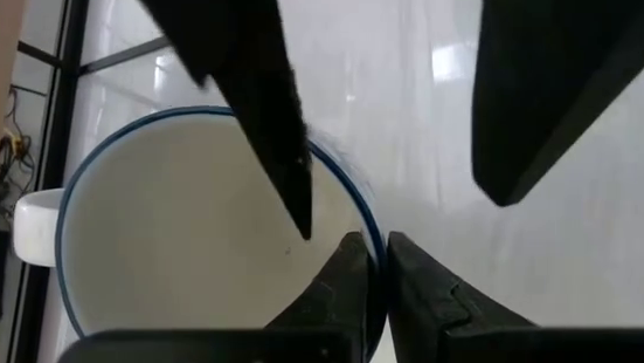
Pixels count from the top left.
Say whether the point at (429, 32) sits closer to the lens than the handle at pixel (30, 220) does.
no
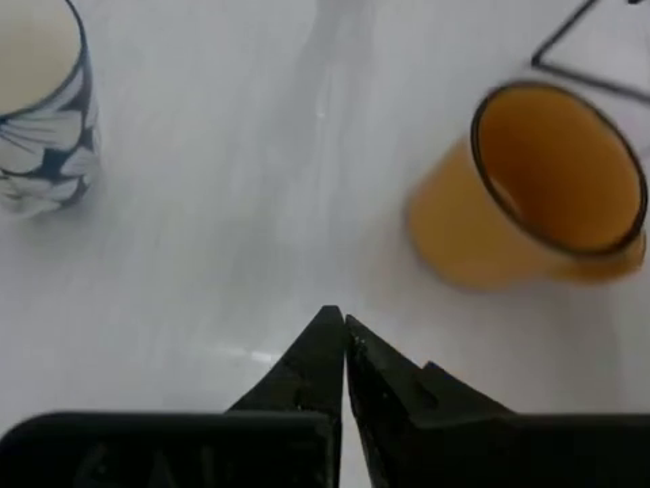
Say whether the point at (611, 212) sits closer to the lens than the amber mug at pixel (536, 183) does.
yes
